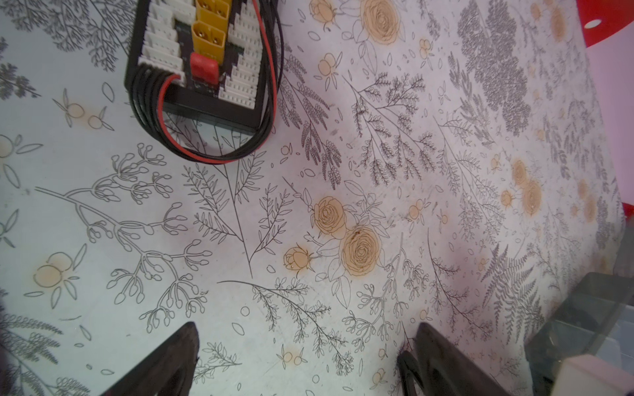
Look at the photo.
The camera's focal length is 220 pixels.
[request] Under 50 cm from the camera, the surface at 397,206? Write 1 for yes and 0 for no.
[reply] 1
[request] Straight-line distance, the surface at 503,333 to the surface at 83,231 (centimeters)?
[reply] Approximately 41 cm
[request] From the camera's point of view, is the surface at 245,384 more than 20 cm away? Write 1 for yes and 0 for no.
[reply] 0
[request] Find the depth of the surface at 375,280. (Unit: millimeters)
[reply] Approximately 193 mm
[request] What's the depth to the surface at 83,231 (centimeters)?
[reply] Approximately 12 cm
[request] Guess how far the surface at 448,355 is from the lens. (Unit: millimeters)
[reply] Approximately 73 mm
